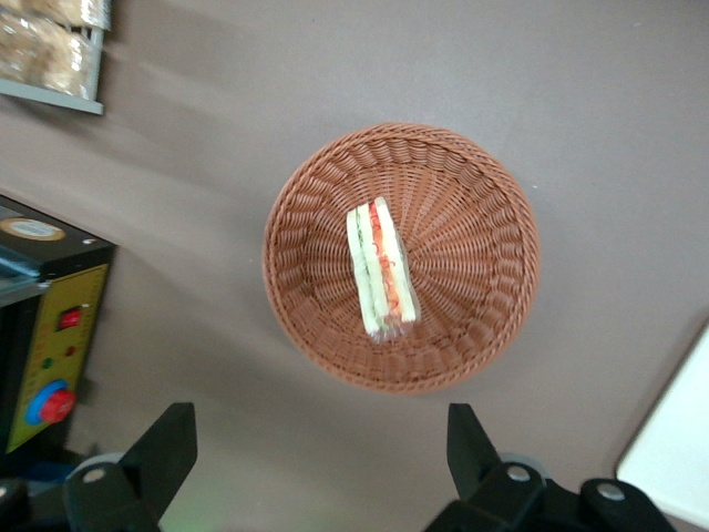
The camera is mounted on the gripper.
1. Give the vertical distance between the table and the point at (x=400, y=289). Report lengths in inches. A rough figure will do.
4 inches
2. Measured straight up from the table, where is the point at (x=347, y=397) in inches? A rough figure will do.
0 inches
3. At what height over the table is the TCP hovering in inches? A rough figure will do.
14 inches
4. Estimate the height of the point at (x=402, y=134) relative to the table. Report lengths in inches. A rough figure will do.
2 inches
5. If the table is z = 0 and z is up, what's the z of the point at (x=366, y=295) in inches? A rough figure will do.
4 inches
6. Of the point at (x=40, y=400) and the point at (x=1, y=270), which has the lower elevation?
The point at (x=40, y=400)
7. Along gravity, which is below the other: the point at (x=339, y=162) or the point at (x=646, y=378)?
The point at (x=646, y=378)
